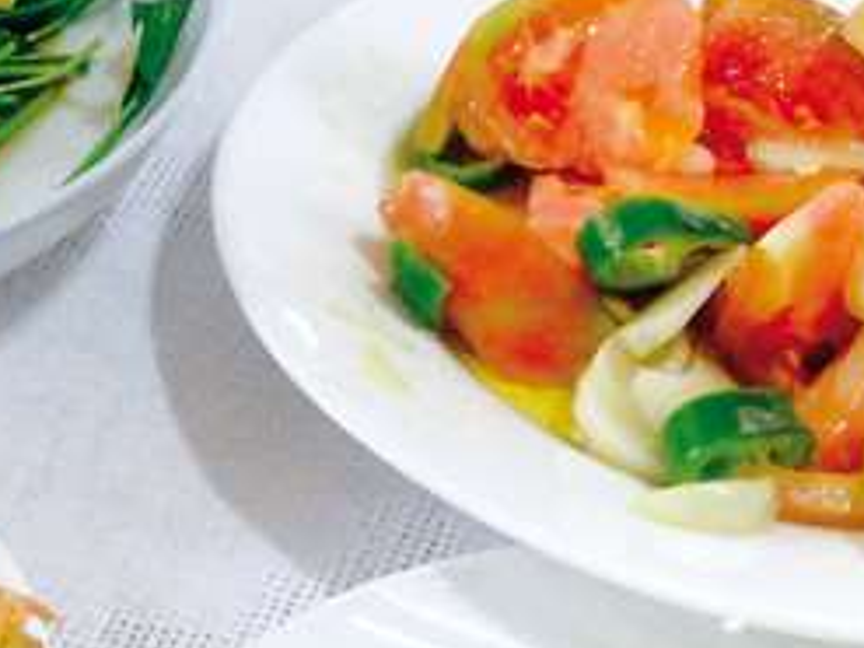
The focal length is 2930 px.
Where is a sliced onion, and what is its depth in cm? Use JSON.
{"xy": [711, 506], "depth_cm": 54.9}
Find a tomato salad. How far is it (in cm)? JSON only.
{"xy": [795, 250], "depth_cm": 58.3}
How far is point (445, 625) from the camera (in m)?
0.54
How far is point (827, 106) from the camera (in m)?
0.62
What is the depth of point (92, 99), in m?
0.67
